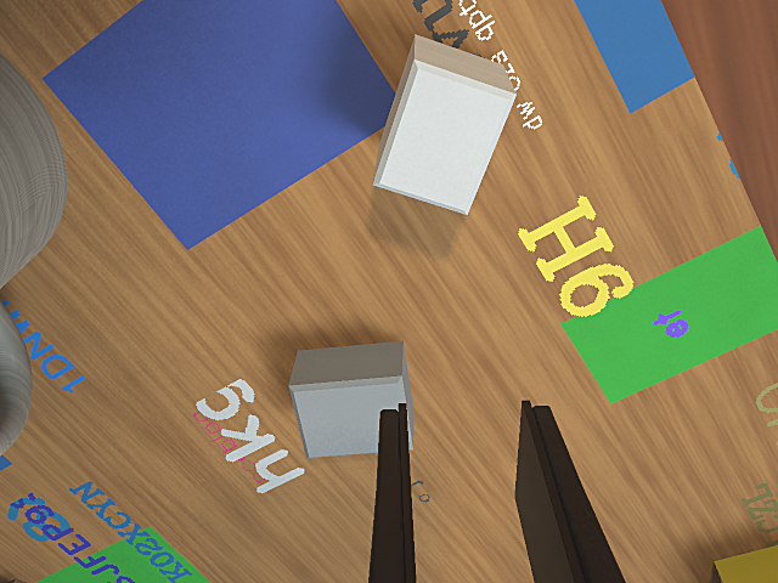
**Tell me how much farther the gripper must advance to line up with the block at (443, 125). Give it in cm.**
8.5 centimeters.

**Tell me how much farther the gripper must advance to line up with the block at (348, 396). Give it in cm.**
10.0 centimeters.

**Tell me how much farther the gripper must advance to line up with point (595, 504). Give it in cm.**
12.0 centimeters.

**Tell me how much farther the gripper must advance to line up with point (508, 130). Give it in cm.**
11.9 centimeters.

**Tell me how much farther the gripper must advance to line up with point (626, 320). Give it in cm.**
11.8 centimeters.

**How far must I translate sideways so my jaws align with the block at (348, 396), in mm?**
22 millimeters to the left.

